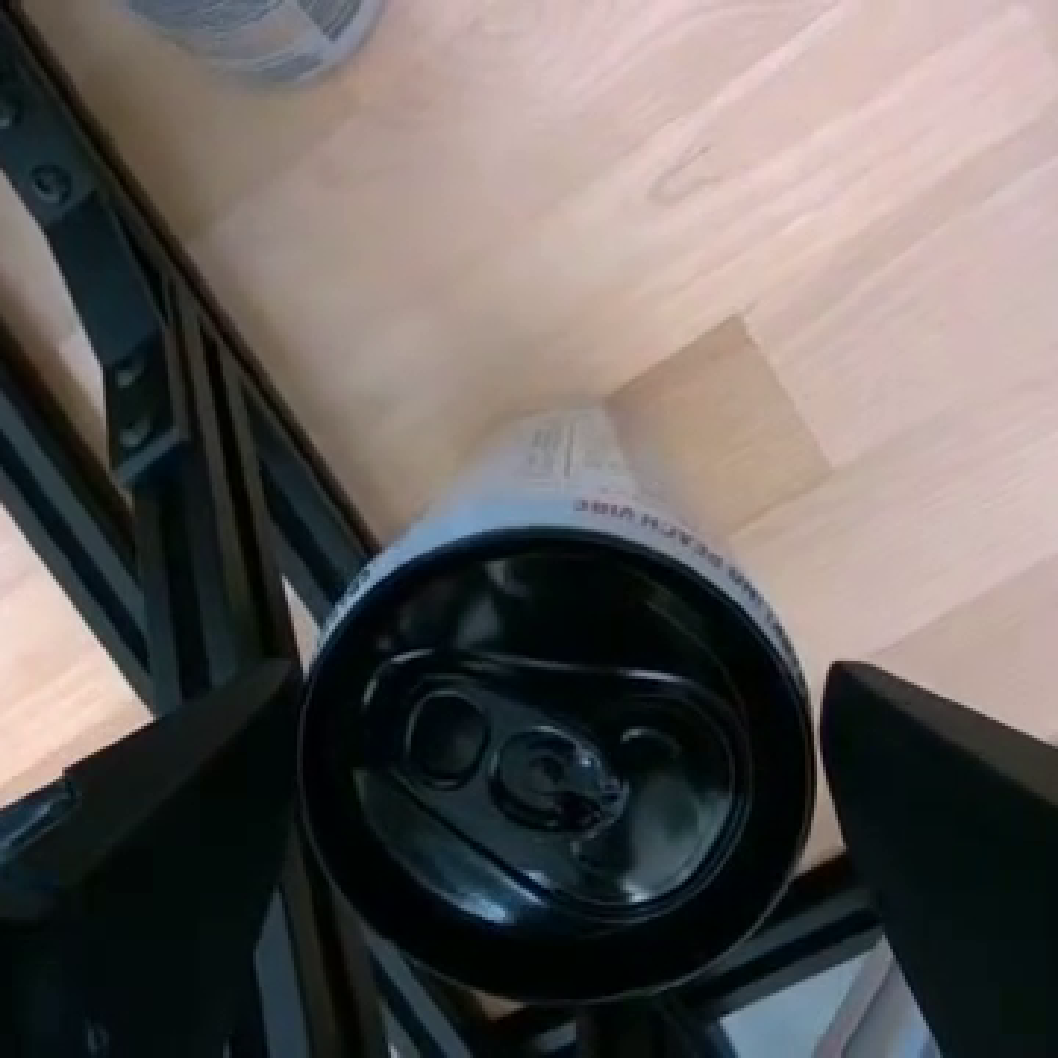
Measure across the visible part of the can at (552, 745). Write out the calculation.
Real size: about 5.8 cm
Opposite edges: (385, 551), (728, 950)
Size in pixels = sqrt((728 - 385)^2 + (950 - 551)^2) = 526 px
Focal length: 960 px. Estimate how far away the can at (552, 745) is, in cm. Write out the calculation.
Distance = focal length * real size / size in pixels = 960 * 5.8 / 526 = 10.6 cm
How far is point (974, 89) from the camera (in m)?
0.23
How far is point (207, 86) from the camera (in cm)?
24.3
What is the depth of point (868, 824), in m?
0.09
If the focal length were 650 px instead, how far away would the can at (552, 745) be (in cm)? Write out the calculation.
Distance = focal length * real size / size in pixels = 650 * 5.8 / 526 = 7.2 cm
